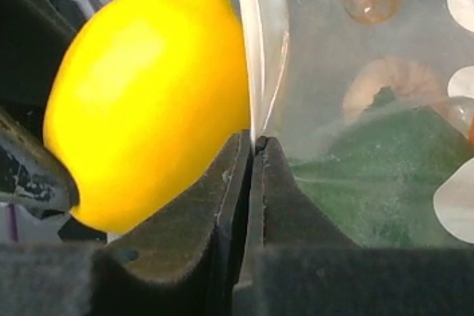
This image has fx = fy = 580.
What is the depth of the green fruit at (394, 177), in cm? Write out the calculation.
True span ≈ 4.2 cm
Endpoints: (348, 127), (454, 241)
Span in the image = √((454 − 348)² + (241 − 127)²) = 156 px
Distance from the camera = focal length × true span ÷ span in the image = 580 × 4.2 ÷ 156 = 15.6 cm
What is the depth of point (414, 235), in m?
0.153
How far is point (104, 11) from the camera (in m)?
0.183
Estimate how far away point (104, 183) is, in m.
0.174
